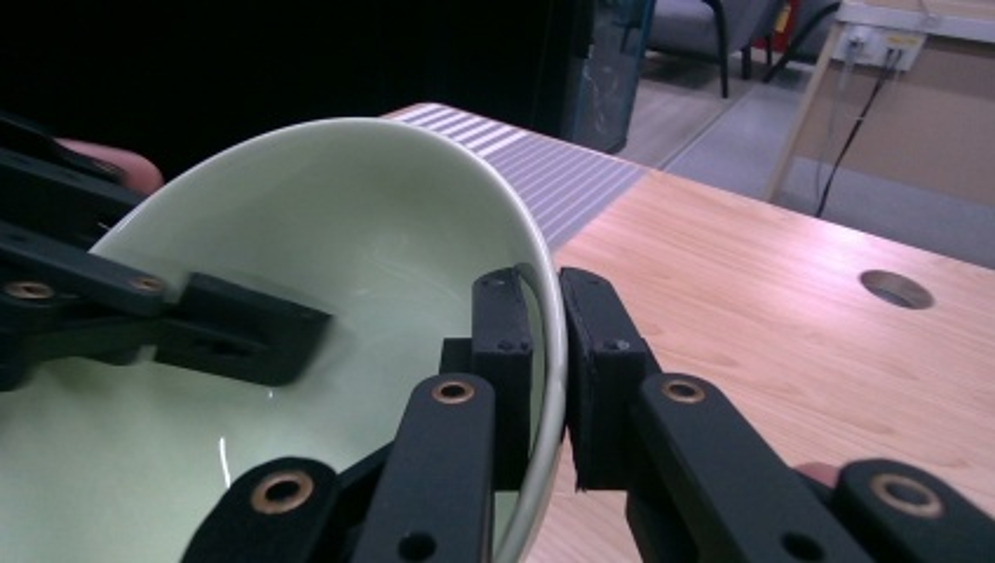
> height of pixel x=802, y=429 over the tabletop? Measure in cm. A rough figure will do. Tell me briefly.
Pixel x=802, y=429 is 0 cm above the tabletop.
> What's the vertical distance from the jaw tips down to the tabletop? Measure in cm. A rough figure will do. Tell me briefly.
The fingertips are 15 cm off the tabletop.
